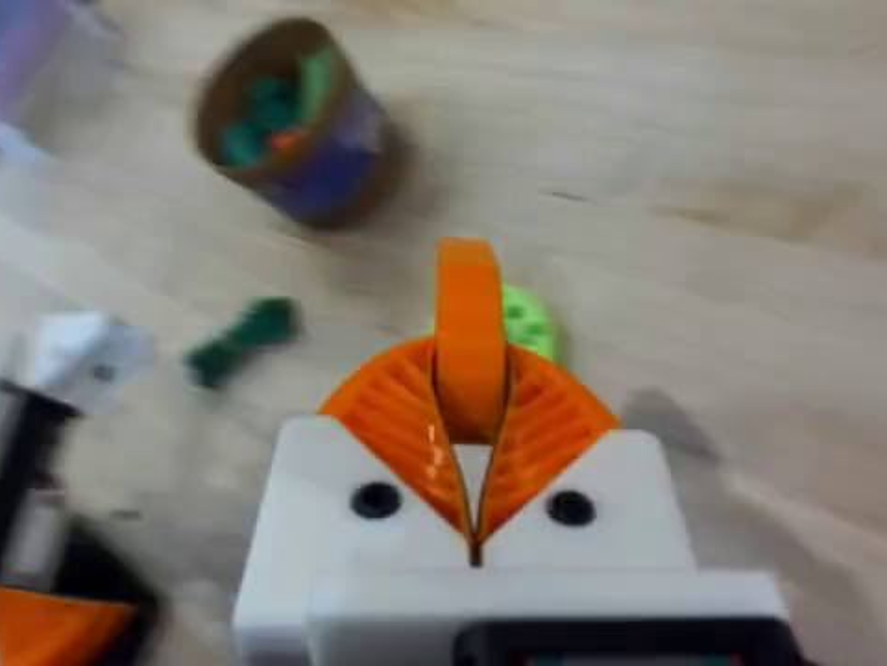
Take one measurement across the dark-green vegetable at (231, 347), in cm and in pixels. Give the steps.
Actual size ≈ 9.8 cm
Opposite edges: (192, 374), (295, 305)
Size in the image = sqrt((295 - 192)^2 + (374 - 305)^2) = 124 px
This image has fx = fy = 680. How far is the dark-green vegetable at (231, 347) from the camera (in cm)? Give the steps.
Distance = focal length * actual size / size in the image = 680 * 9.8 / 124 = 53.7 cm
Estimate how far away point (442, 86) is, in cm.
56.4
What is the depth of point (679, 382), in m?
0.38
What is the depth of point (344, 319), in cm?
51.1
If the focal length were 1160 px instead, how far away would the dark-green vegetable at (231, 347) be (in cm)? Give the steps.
Distance = focal length * actual size / size in the image = 1160 * 9.8 / 124 = 91.7 cm
